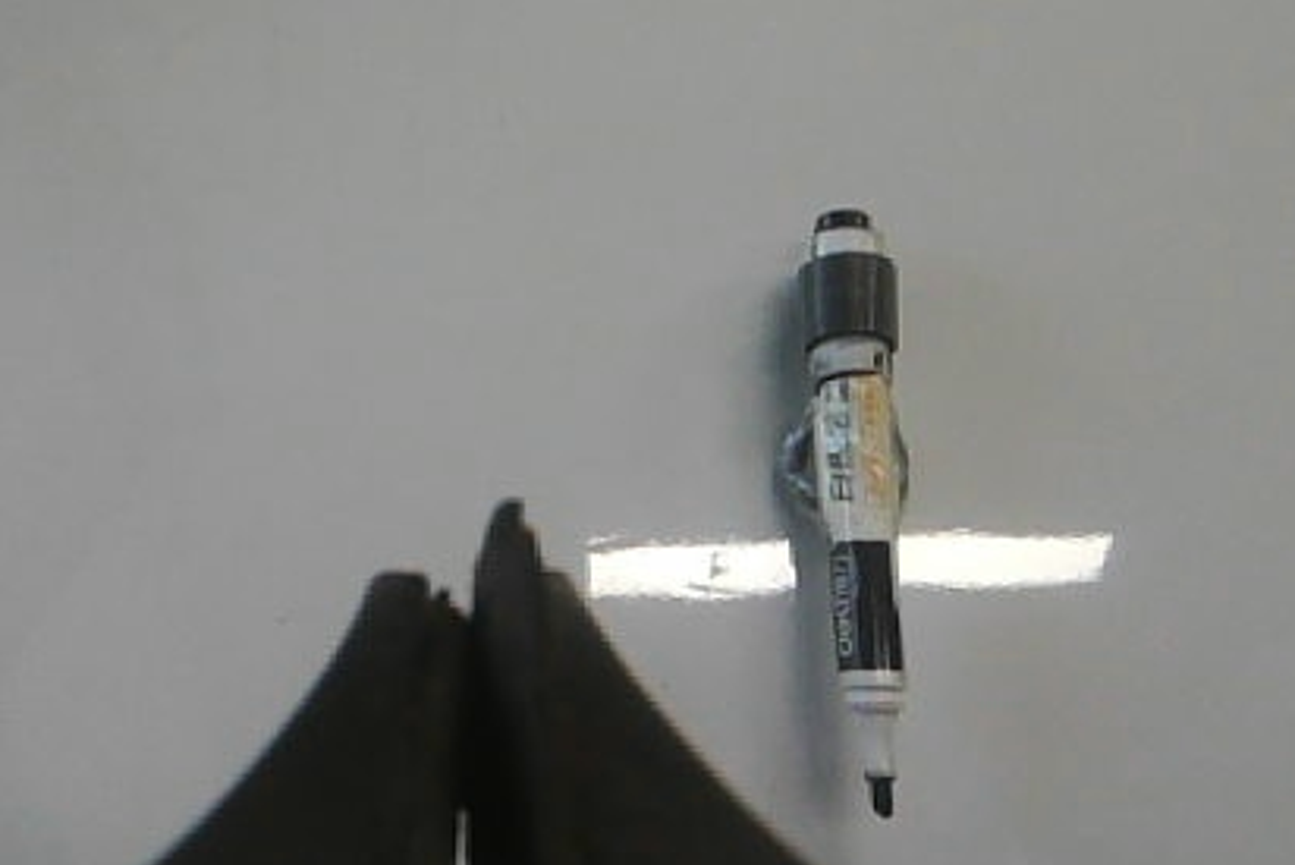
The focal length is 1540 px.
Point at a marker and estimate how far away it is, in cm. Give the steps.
Location: (847, 275)
Edge pixels: (843, 211), (878, 814)
Size in pixels = sqrt((878 - 843)**2 + (814 - 211)**2) = 604 px
Actual size ~ 13.9 cm
Depth = focal length * actual size / size in pixels = 1540 * 13.9 / 604 = 35.4 cm
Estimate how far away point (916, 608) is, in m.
0.374
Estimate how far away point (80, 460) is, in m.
0.383
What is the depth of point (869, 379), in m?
0.361
